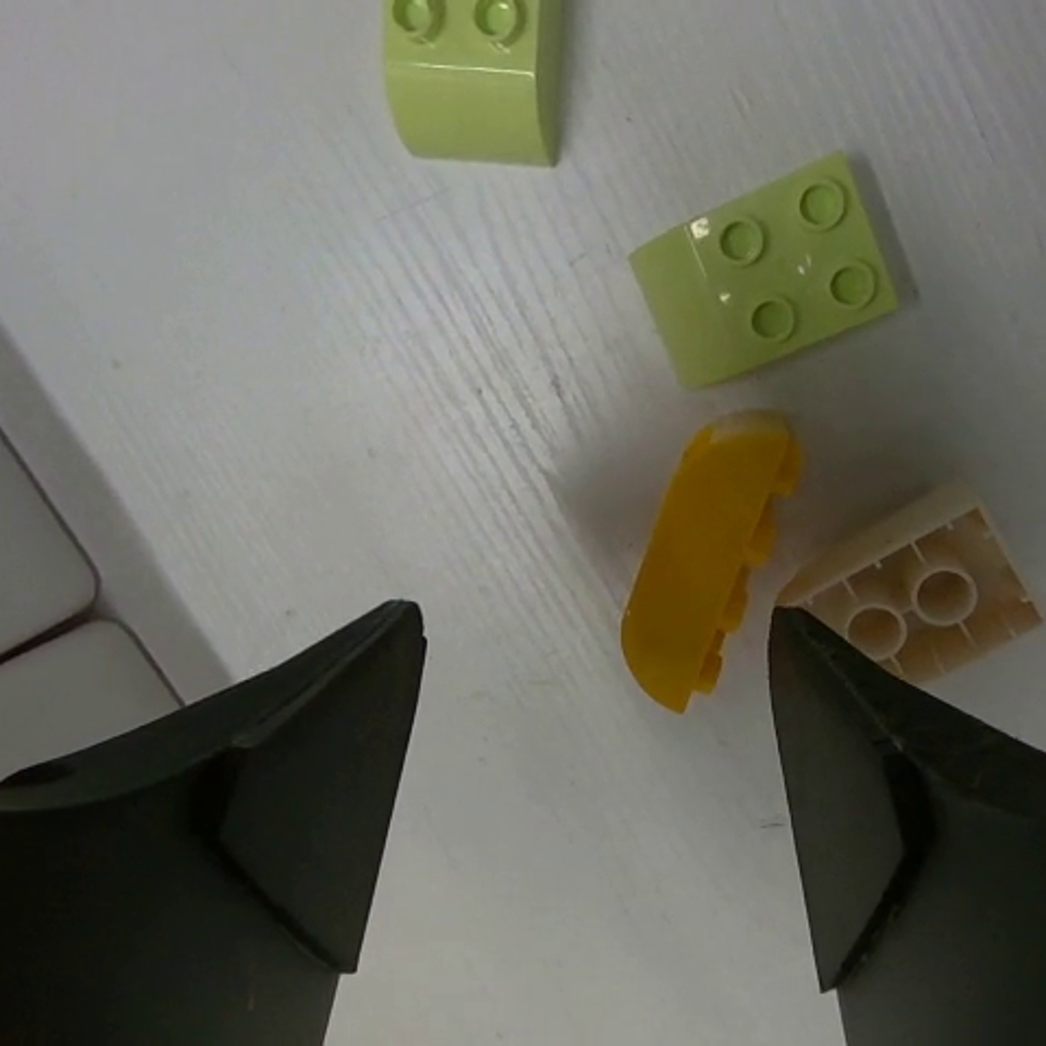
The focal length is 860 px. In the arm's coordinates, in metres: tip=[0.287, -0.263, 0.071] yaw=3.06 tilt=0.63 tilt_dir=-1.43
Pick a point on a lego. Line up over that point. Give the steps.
Lego: at (713, 532)
Spot straight below the gripper: (642, 534)
Offset right in the picture ~ 0.019 m
Offset up in the picture ~ 0.010 m
Picture right, in the arm's axes = (cos(yaw), sin(yaw)) = (cos(3.06), sin(3.06)) = (-0.997, 0.082)
Picture up, in the arm's axes = (-sin(yaw), cos(yaw)) = (-0.082, -0.997)
Move = offset right * picture right + offset up * picture up = 0.019 * (-0.997, 0.082) + 0.010 * (-0.082, -0.997) = (-0.020, -0.008) m
Target = tip + move = (0.287, -0.263) + (-0.020, -0.008) = (0.267, -0.271) m
Length of the move = sqrt((-0.020)**2 + (-0.008)**2) = 0.022 m
Lined up already (within 0.02 m)? 0.022 >= 0.02, so no
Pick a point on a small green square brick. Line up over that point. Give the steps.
Small green square brick: at (776, 271)
Spot straight below the gripper: (642, 534)
Offset right in the picture ~ 0.029 m
Offset up in the picture ~ 0.060 m
Picture right, in the arm's axes = (cos(yaw), sin(yaw)) = (cos(3.06), sin(3.06)) = (-0.997, 0.082)
Picture up, in the arm's axes = (-sin(yaw), cos(yaw)) = (-0.082, -0.997)
Move = offset right * picture right + offset up * picture up = 0.029 * (-0.997, 0.082) + 0.060 * (-0.082, -0.997) = (-0.034, -0.057) m
Target = tip + move = (0.287, -0.263) + (-0.034, -0.057) = (0.253, -0.320) m
Length of the move = sqrt((-0.034)**2 + (-0.057)**2) = 0.066 m
Lined up already (within 0.02 m)? 0.066 >= 0.02, so no
